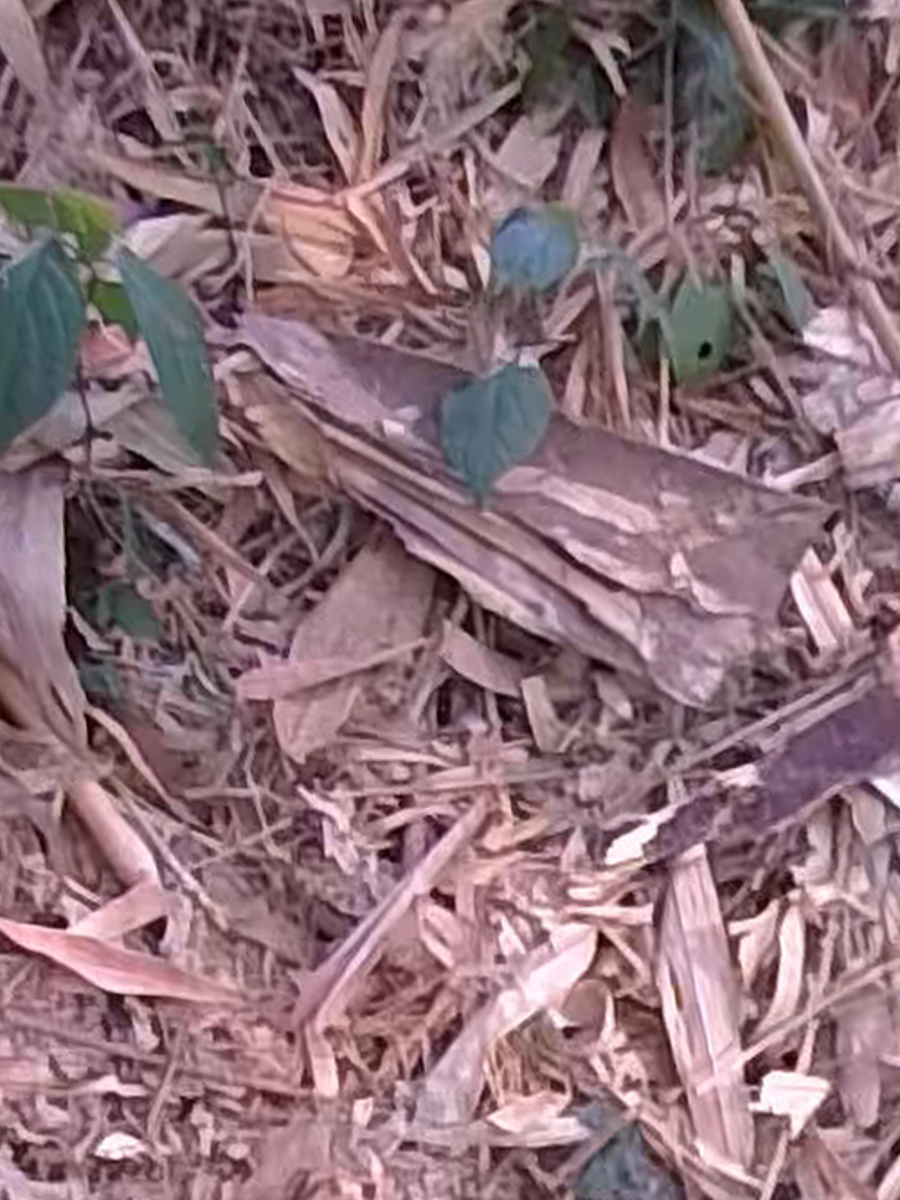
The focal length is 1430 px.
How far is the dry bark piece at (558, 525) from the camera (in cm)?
87.3
